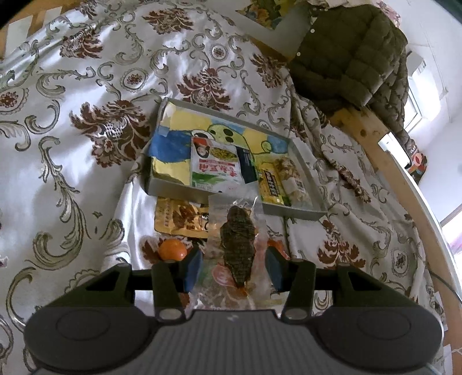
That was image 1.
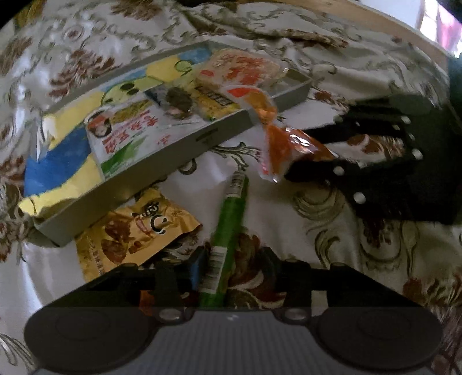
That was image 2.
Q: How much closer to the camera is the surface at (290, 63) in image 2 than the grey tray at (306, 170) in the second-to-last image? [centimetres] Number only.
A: 19.9
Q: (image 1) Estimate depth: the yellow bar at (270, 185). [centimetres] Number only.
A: 41.5
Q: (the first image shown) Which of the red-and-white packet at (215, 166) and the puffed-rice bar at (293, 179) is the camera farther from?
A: puffed-rice bar
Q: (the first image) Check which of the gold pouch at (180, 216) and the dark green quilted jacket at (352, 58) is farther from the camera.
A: dark green quilted jacket
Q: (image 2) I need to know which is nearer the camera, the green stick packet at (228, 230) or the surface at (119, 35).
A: green stick packet at (228, 230)
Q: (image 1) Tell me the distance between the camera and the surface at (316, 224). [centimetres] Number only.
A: 42.8
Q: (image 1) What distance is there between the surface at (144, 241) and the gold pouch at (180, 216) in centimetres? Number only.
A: 6.9
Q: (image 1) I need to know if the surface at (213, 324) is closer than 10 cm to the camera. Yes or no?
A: Yes.
